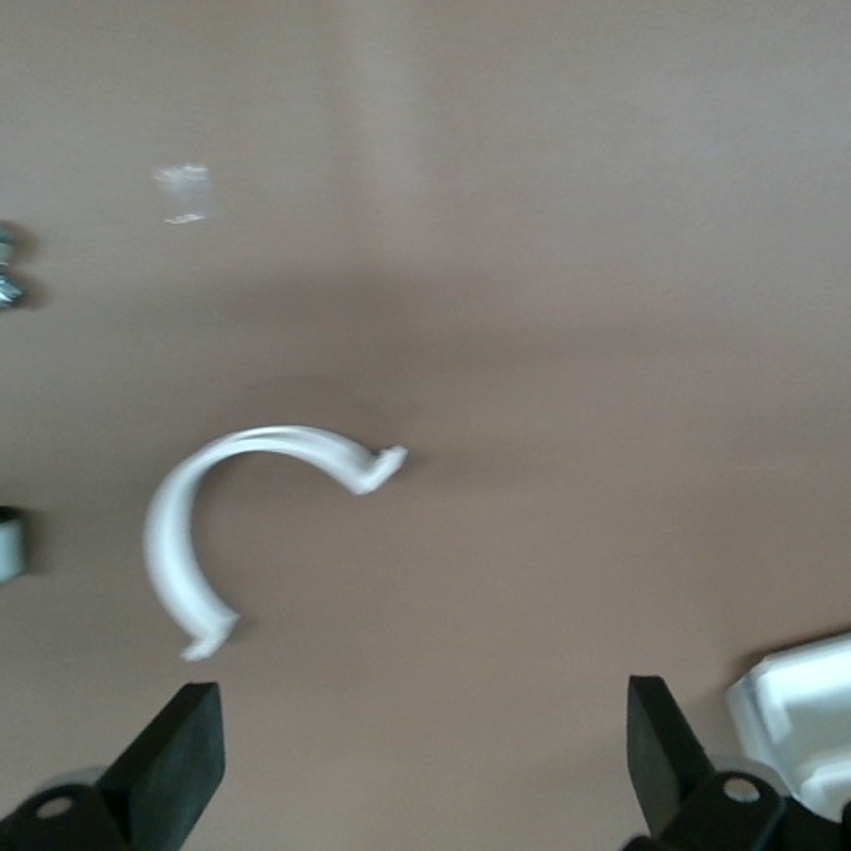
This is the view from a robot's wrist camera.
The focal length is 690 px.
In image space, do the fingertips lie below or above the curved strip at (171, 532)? below
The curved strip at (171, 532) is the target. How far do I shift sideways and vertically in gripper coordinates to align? 18.3 cm left / 2.6 cm down
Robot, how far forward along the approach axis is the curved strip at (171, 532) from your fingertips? 27.2 cm
